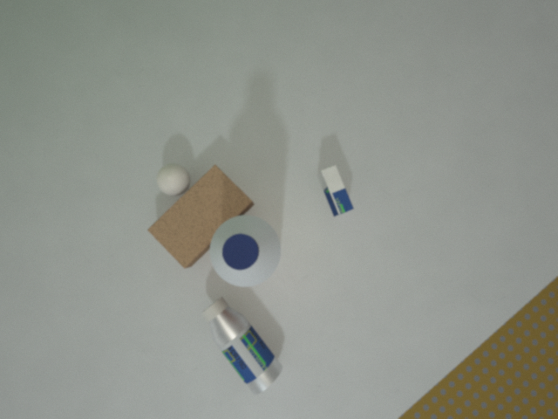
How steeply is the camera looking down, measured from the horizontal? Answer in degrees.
84°.

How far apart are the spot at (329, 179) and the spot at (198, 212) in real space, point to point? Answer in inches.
6.2 inches.

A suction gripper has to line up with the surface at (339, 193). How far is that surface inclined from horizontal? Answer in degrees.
0°.

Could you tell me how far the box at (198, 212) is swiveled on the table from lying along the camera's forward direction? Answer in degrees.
43°.

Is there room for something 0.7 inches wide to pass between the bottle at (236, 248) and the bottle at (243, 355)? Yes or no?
Yes.

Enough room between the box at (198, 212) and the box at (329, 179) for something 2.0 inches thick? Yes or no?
Yes.

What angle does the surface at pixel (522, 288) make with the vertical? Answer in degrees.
90°.

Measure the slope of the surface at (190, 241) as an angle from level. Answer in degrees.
0°.

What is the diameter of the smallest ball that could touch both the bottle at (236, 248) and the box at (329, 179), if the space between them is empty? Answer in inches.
3.0 inches.

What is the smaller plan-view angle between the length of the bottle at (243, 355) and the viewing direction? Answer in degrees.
41°.

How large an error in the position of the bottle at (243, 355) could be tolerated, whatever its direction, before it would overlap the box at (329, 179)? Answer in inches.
6.4 inches.

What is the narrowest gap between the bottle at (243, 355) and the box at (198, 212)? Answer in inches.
2.1 inches.

